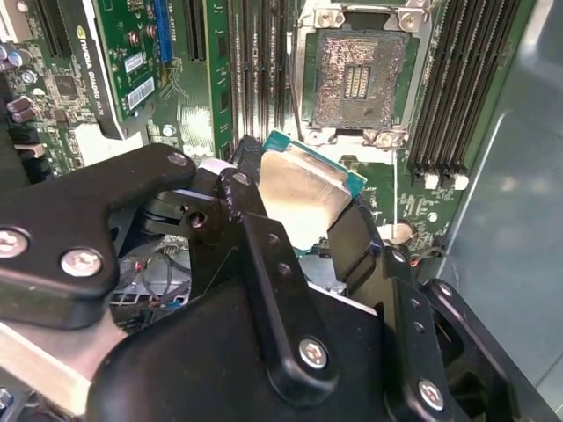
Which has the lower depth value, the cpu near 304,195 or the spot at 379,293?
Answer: the spot at 379,293
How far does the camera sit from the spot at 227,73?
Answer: around 20.3 centimeters
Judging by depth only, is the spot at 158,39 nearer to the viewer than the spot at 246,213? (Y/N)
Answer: N
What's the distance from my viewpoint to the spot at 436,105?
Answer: around 22.1 centimeters
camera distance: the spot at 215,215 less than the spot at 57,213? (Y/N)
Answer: N
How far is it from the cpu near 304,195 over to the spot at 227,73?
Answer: around 10.3 centimeters
